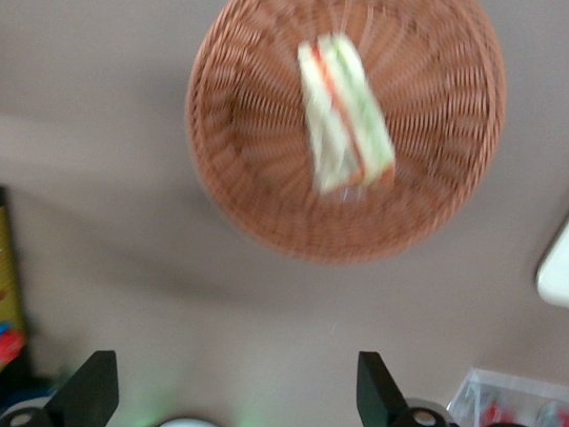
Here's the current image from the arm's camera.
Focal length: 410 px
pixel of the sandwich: (345, 114)
